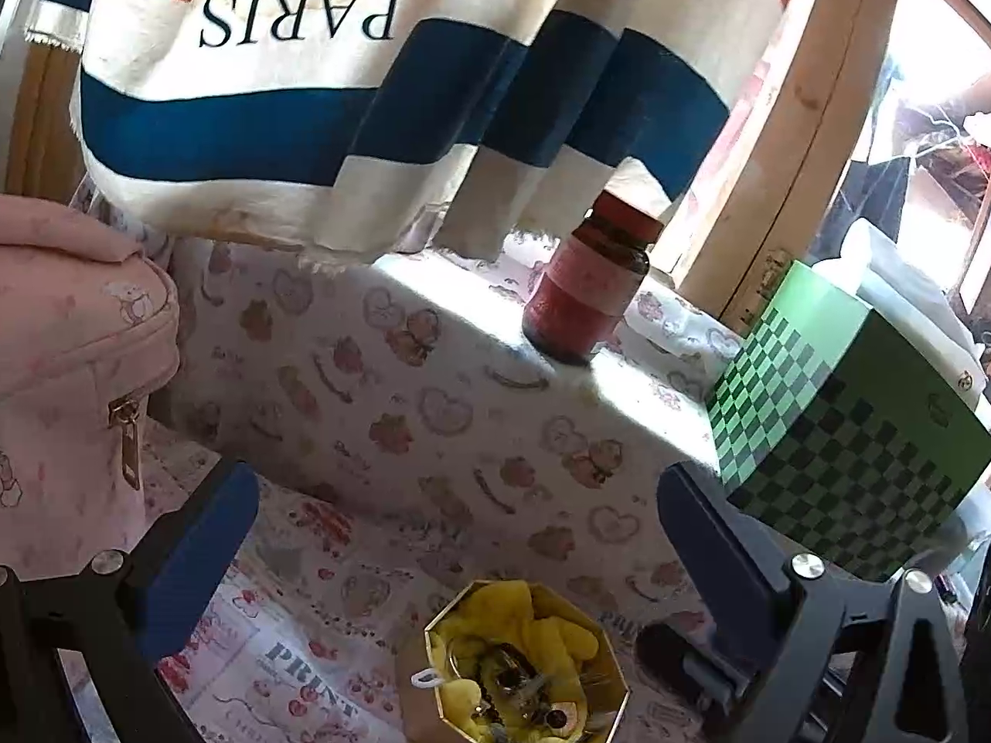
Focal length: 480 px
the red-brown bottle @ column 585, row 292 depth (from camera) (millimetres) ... 264
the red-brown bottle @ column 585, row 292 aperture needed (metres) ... 0.055
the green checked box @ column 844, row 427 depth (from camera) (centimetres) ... 18.3
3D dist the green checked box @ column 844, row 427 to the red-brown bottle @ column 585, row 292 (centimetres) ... 17.0
